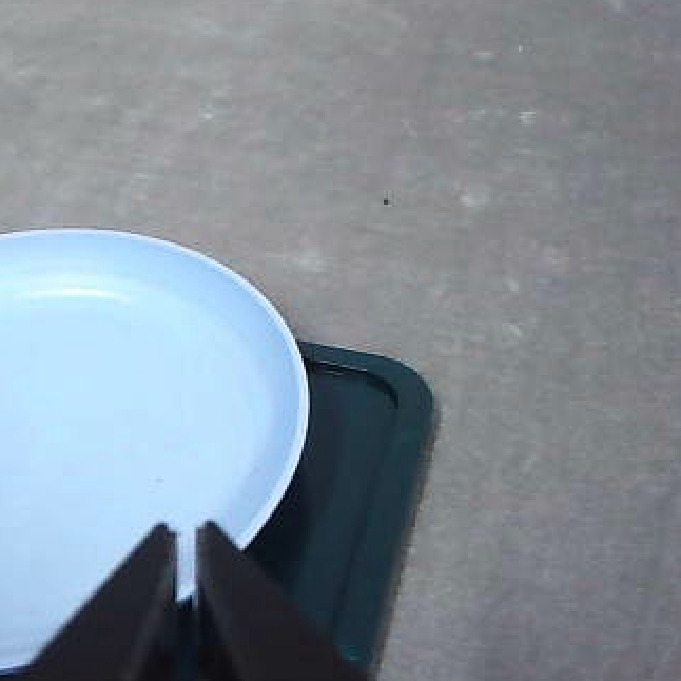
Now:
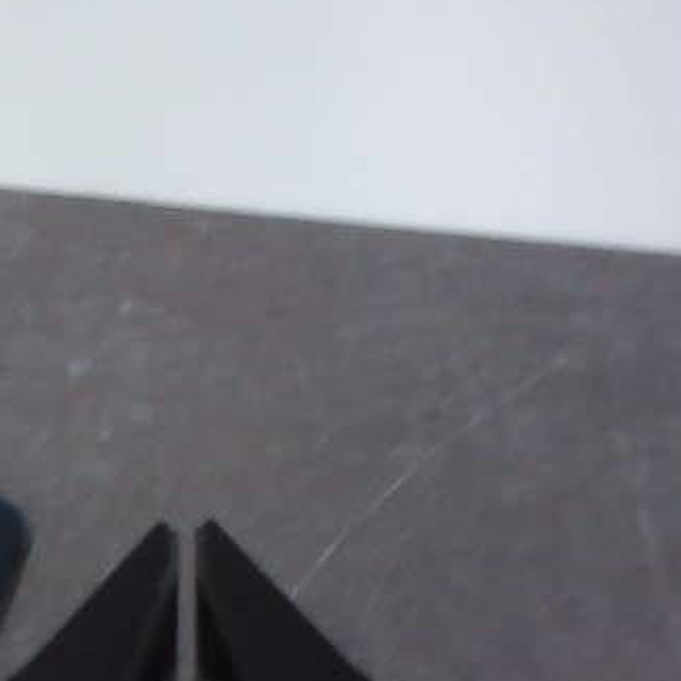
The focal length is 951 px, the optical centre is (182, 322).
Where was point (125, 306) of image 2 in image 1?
[525, 117]
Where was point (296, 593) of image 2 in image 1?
out of view
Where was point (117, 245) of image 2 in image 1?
[509, 33]
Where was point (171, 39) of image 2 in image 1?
out of view
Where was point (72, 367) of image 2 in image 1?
[468, 199]
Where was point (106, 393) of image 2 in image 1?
[510, 233]
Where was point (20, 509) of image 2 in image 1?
[425, 377]
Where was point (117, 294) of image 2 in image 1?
[514, 100]
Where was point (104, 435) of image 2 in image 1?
[512, 288]
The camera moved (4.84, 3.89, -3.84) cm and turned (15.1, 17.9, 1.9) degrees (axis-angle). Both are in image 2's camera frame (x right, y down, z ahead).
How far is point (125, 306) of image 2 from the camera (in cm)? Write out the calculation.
Same point in image 1: (525, 117)
Lens distortion: small
With the camera's turn undone = (525, 117) rotated by (-15.1, -17.9, -1.9) degrees = (207, 371)
Shift in x = 207 - 125 = 82 px
Pixels from centre = 207 - 182 = 25 px
Depth = (focal length · move right - pixels from centre · move ahead) / shift = (951 · 4.84 - 25 · (-3.84)) / 82 = (4602.84 - (-96)) / 82 = 4698.84 / 82 = 57.3 cm
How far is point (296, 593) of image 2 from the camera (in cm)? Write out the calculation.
Same point in image 1: out of view, so can't triangulate
Estimated depth ≈ 37.0 cm
